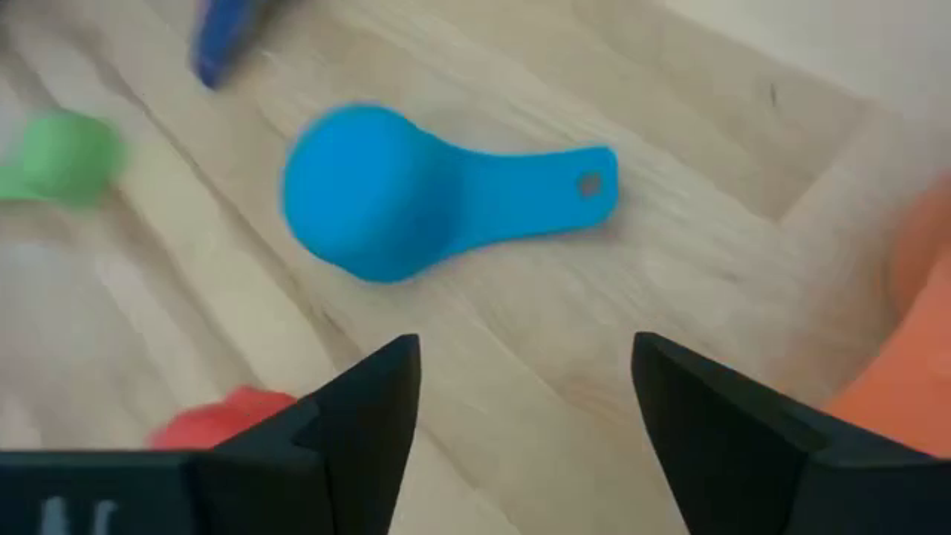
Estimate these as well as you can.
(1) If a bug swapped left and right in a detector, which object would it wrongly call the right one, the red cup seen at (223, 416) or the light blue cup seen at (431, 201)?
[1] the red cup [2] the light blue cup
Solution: 1
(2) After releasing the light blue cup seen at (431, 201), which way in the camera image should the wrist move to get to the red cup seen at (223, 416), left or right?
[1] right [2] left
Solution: 2
